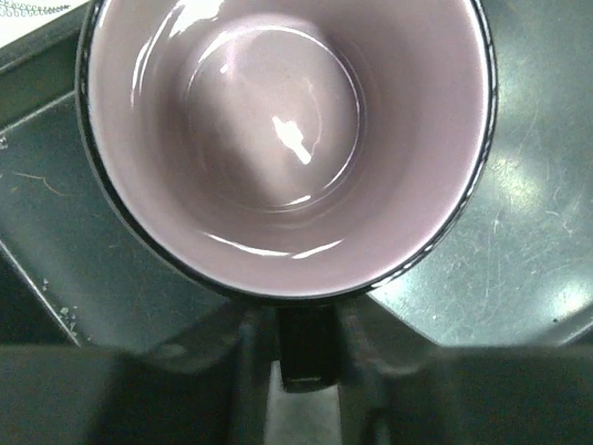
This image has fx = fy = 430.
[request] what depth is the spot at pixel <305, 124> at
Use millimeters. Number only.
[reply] 137
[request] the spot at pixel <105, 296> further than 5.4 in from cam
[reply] yes
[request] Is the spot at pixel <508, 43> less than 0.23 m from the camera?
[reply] yes
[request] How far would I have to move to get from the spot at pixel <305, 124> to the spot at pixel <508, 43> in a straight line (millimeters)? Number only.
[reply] 108
